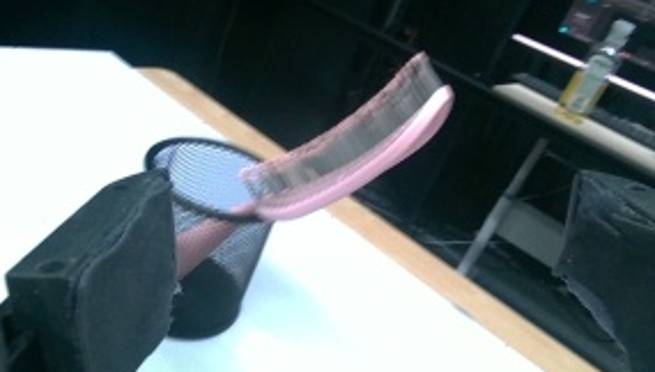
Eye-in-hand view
[request] what is distance of the bottle at (591, 70) to the camera
A rough figure will do. Say it as you would aloud.
[reply] one hundred fifteen centimetres
[request] please estimate depth for the cup at (207, 233)
A rough figure will do. Say it as you would aloud.
[reply] twenty-seven centimetres
[request] For this image, determine the depth of the monitor at (644, 10). A rough figure will do. Say it as you would aloud.
[reply] one hundred thirty-six centimetres
[request] Quick one: depth of the brush at (355, 152)? A rough figure will do. Say it as you would aloud.
[reply] twenty-four centimetres
